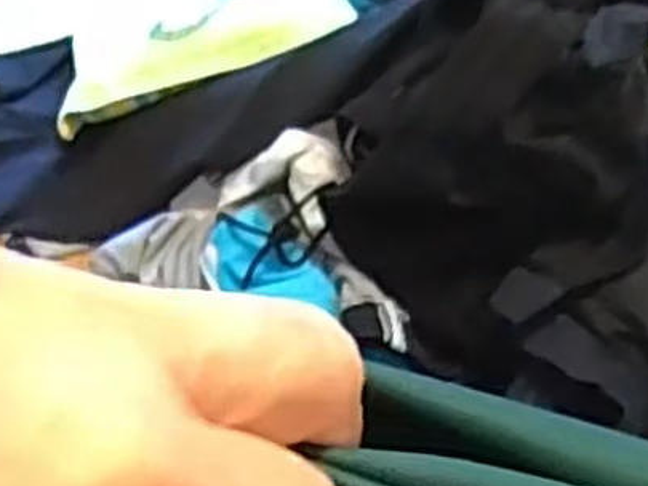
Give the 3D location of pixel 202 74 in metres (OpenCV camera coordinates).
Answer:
(-0.105, -0.145, 0.915)

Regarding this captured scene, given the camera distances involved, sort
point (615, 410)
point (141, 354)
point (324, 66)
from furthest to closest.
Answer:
point (324, 66) > point (615, 410) > point (141, 354)

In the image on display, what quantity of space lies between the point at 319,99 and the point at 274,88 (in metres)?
0.046

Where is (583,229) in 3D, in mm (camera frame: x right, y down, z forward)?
(179, -9, 774)

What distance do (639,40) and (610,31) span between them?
0.059ft

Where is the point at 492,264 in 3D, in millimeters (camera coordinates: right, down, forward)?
(118, 16, 784)

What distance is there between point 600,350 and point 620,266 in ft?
0.315

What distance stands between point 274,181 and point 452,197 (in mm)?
157

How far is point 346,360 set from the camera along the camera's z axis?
0.158m

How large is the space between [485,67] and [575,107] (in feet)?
0.200

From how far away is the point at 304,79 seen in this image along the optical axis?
0.855m

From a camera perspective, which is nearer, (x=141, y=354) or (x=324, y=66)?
(x=141, y=354)

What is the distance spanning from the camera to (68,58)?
1121 mm

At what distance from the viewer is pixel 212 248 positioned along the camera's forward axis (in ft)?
2.744

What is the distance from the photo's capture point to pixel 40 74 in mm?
1097

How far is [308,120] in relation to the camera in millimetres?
856

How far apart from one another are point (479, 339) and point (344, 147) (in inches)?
6.81

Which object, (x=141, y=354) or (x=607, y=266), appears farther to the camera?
(x=607, y=266)

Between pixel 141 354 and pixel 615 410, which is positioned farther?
pixel 615 410

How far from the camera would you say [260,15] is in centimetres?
91.5

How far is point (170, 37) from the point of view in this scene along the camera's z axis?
930mm

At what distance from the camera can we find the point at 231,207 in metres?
0.849

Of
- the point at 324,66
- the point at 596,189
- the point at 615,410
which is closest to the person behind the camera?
the point at 615,410
